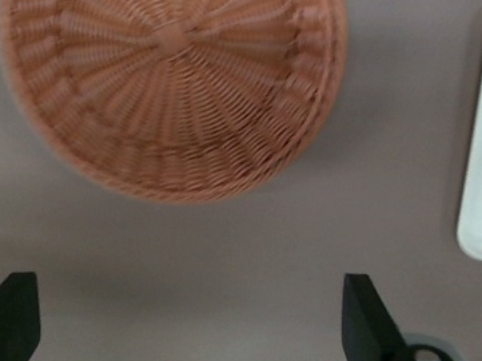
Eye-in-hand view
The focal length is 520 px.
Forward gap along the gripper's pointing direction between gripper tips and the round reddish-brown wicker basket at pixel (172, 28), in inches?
Close to 13 inches.
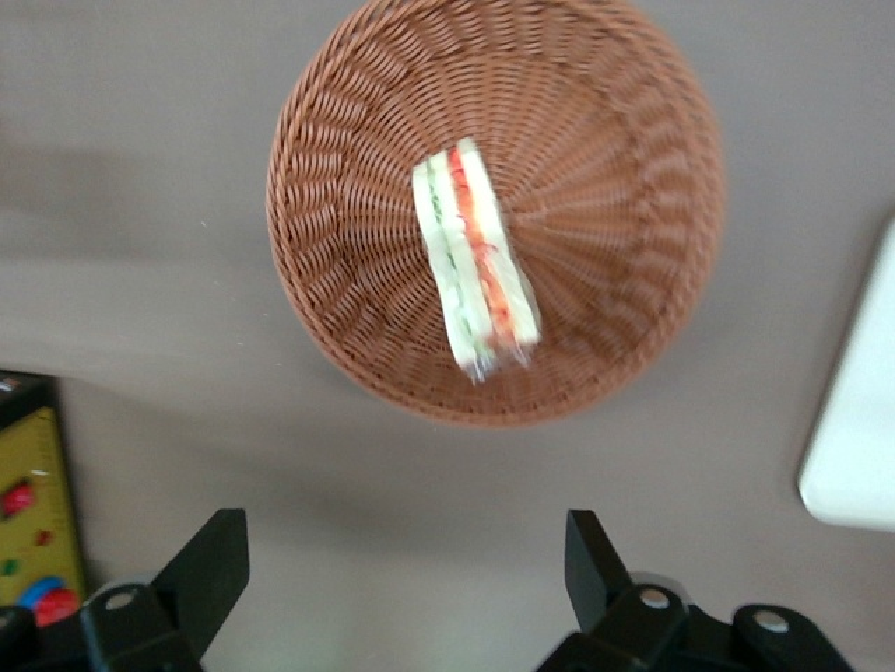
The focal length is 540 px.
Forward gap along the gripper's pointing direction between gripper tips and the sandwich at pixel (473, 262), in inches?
Close to 7 inches.
